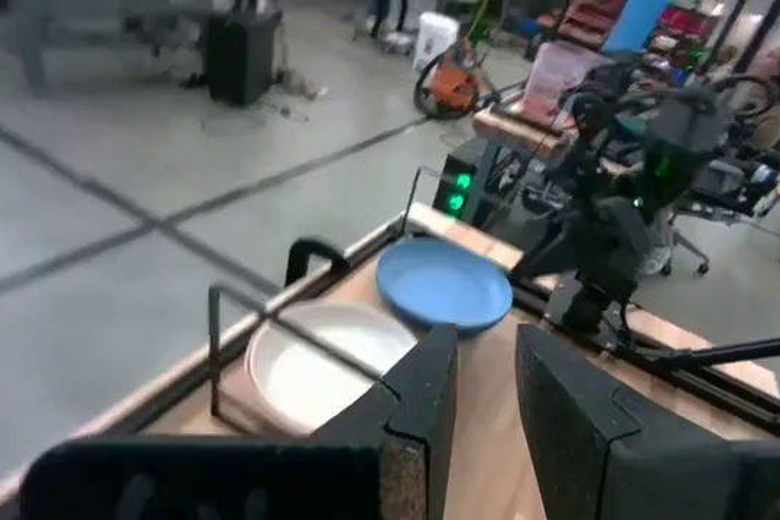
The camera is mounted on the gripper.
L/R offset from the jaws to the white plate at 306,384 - 17 centimeters left
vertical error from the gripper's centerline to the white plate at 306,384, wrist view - 24 centimeters down
